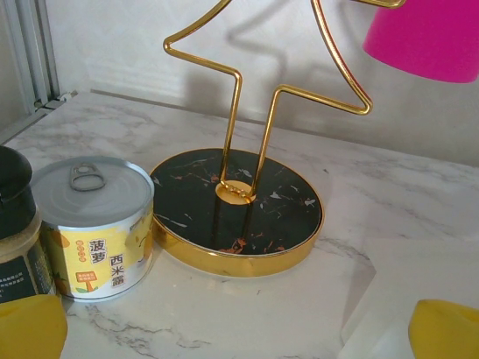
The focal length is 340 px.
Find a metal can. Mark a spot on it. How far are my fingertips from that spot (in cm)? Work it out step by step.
Where the fingertips would meet: pixel (236, 315), depth ≈ 9.5 cm
Metal can: pixel (93, 199), depth ≈ 20.3 cm
Ahead = object depth − fingertip depth = 20.3 − 9.5 = 10.8 cm
Right of the fingertips ≈ -8.4 cm
Down from the fingertips ≈ -3.5 cm
Straight-line distance = √(ahead² + right² + down²) = √(10.8² + (-8.4)² + (-3.5)²) = 14.1 cm
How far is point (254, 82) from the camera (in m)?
0.456
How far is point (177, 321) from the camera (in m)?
0.215
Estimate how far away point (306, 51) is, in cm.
42.5
